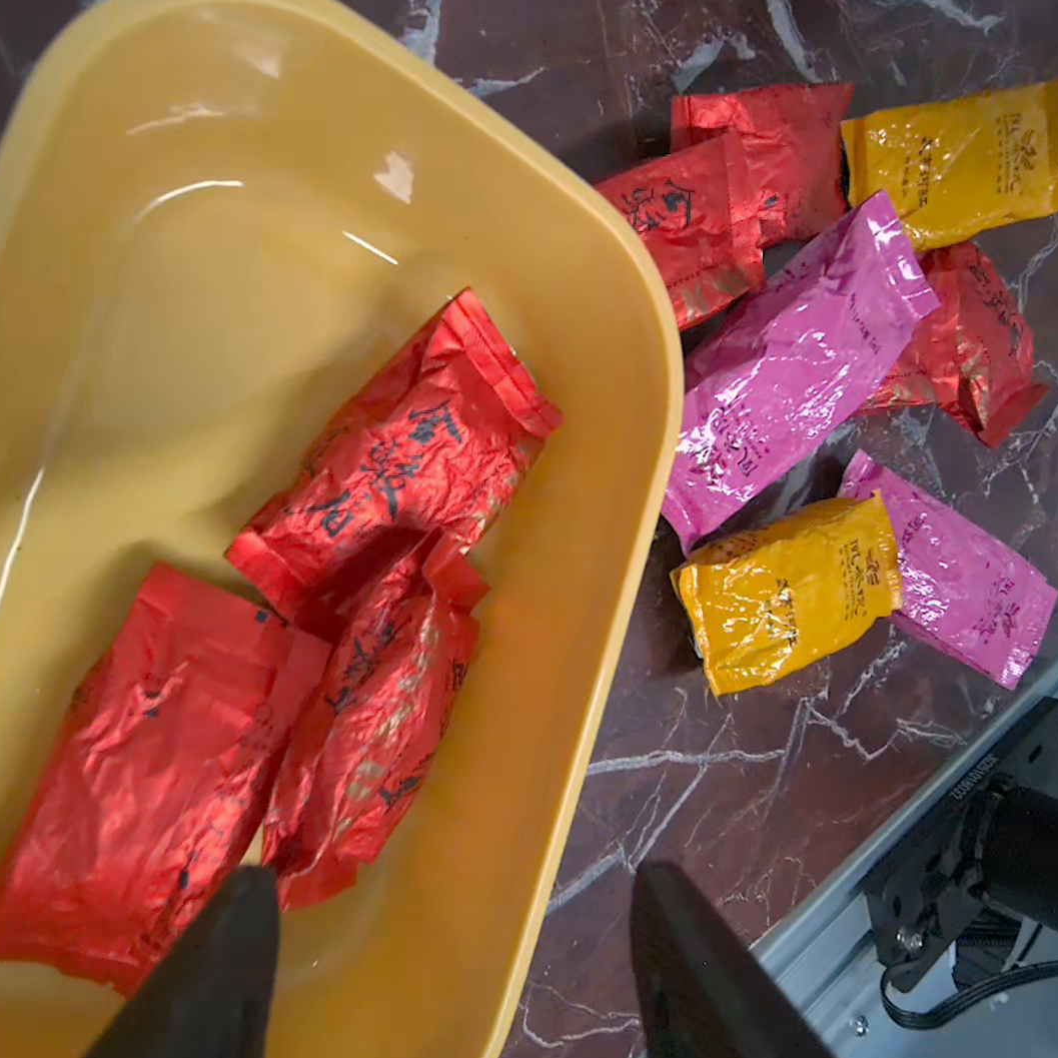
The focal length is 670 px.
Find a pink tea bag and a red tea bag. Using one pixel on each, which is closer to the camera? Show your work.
Pink tea bag: at (978, 598), depth ≈ 32.1 cm
Red tea bag: at (150, 798), depth ≈ 16.7 cm
Compare the depths: 16.7 < 32.1
Answer: red tea bag
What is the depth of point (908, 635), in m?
0.361
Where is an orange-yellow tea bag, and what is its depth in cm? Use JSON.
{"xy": [971, 159], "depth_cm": 29.6}
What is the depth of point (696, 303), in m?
0.243
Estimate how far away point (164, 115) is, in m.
0.153
